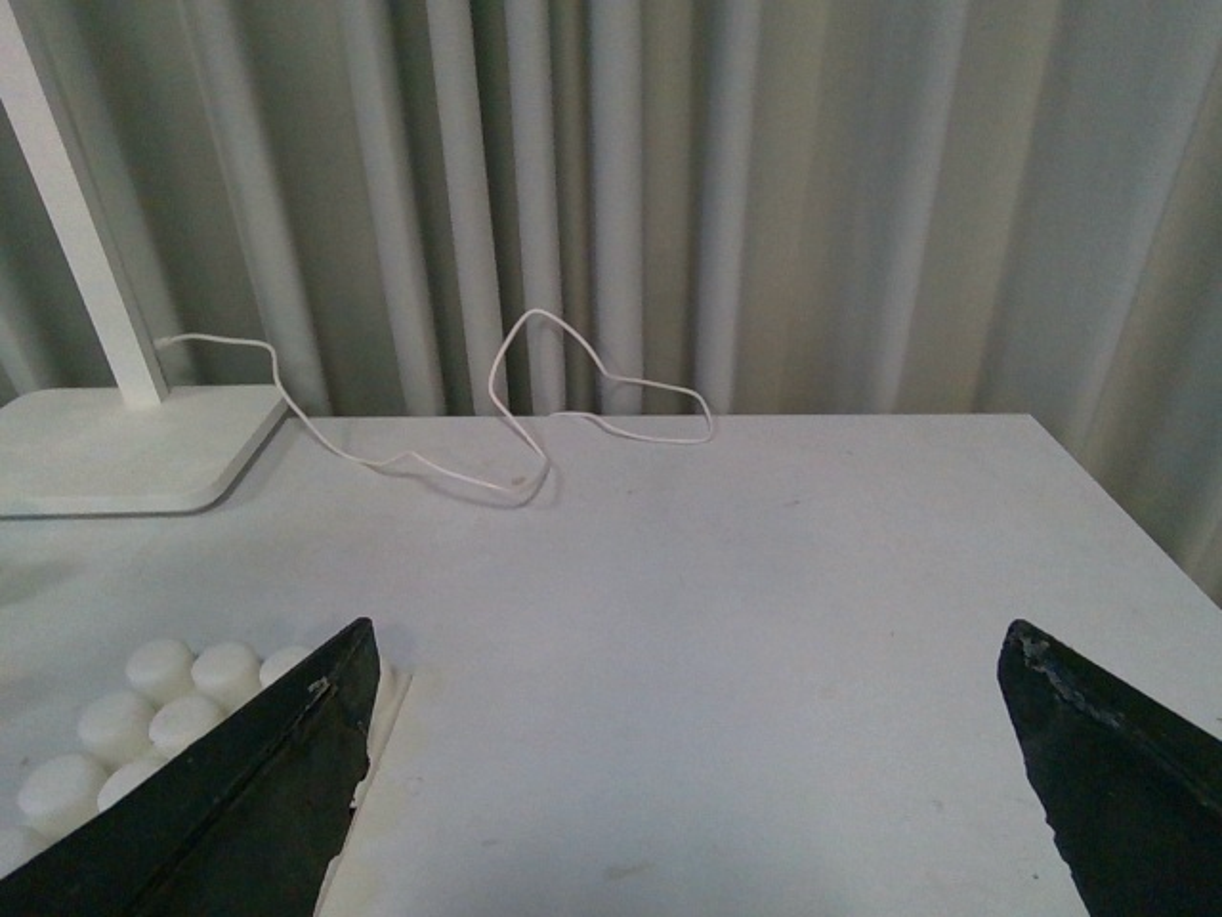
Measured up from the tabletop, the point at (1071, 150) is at 0.180 metres.
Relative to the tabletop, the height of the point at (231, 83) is 0.229 metres.
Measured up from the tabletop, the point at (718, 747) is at 0.000 metres.
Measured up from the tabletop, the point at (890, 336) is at 0.052 metres.
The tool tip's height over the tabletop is 0.198 metres.
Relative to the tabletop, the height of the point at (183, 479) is 0.017 metres.
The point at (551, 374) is 0.028 metres above the tabletop.
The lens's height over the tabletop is 0.270 metres.
